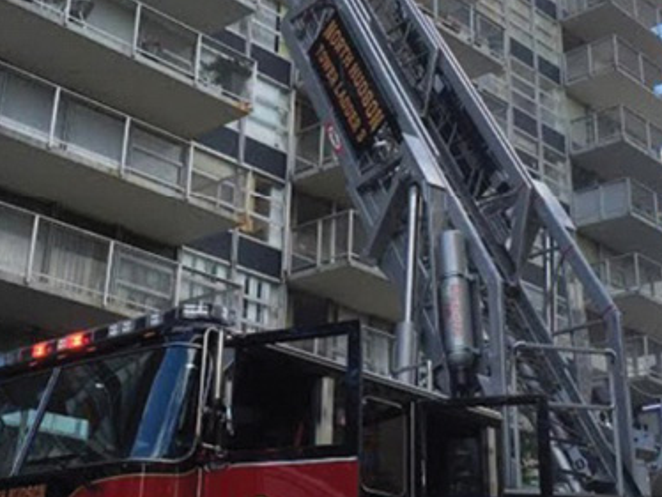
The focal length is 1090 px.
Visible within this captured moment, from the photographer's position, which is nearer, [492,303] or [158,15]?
[492,303]

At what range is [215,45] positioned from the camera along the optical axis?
2237cm

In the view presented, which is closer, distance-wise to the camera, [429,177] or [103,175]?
[429,177]

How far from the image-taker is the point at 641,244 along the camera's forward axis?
31.5 meters

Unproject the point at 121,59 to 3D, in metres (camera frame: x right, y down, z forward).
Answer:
(-3.74, -3.37, 19.11)

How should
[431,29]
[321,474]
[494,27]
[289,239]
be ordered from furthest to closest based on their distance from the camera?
[494,27], [289,239], [431,29], [321,474]

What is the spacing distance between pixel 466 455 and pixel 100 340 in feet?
8.44

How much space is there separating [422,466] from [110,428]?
6.69 feet

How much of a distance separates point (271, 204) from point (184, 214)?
3.46 meters

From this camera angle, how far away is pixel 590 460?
865cm

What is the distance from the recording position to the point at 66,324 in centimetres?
1792

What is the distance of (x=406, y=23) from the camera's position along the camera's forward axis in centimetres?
1152

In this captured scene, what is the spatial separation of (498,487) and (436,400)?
760mm

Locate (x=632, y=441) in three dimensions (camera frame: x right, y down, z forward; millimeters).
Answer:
(2209, 1403, 8267)

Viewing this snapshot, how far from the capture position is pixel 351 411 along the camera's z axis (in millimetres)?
6441

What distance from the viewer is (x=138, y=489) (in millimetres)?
6141

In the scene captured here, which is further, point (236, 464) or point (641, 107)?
point (641, 107)

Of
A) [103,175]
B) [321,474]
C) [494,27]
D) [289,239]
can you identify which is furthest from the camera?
[494,27]

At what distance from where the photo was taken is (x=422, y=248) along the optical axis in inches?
388

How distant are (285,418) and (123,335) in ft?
3.74

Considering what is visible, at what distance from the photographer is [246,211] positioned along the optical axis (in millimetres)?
21921

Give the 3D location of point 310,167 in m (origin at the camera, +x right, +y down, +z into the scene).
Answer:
(-0.44, -1.74, 23.17)

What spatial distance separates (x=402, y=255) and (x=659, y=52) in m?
28.2
